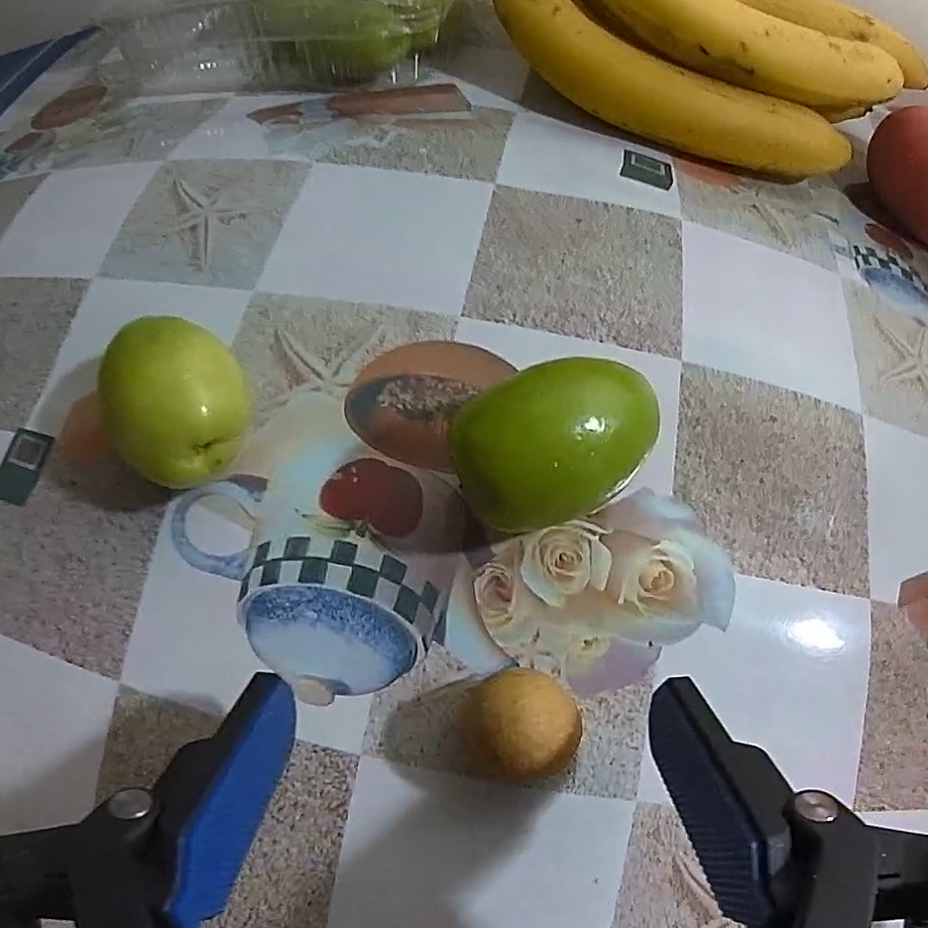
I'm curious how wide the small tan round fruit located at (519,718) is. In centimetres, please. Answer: 2.4
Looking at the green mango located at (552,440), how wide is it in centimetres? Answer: 3.5
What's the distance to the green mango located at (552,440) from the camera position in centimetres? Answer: 12.5
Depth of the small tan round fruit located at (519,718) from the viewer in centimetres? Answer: 11.5
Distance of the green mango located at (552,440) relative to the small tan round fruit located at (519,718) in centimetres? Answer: 5.7
